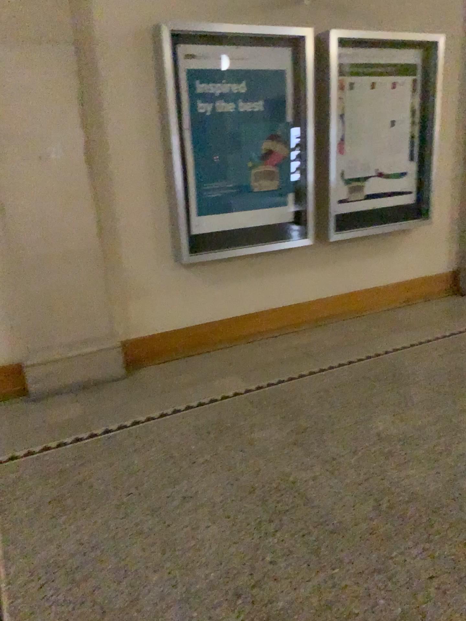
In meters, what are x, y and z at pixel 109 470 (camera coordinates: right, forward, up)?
(-0.60, 2.49, -0.81)

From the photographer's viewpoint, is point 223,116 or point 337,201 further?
point 337,201

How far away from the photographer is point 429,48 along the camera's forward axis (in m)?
4.10

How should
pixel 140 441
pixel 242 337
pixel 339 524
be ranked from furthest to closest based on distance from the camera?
1. pixel 242 337
2. pixel 140 441
3. pixel 339 524

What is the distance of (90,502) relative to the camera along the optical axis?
7.44 ft

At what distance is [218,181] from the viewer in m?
3.58

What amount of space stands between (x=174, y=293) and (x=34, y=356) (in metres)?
1.04

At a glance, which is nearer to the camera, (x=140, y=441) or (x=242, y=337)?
(x=140, y=441)

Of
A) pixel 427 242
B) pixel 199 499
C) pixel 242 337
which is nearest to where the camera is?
pixel 199 499

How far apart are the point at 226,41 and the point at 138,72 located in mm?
623

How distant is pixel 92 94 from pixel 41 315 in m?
1.38

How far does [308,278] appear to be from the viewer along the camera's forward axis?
421 cm

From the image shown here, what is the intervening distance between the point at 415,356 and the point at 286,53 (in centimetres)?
229

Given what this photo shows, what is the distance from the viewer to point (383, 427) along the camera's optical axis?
2.72m

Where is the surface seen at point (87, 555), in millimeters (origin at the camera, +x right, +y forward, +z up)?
(-552, 1960, -962)

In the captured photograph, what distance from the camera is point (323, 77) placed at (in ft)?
12.3

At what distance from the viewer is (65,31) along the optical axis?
2.93m

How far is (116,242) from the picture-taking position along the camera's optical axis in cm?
341

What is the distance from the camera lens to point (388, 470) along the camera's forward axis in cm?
237

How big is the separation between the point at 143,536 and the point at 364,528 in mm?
875

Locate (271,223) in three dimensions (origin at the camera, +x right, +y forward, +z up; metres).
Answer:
(0.30, 3.86, 0.61)

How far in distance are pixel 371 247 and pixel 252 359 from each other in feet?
5.12
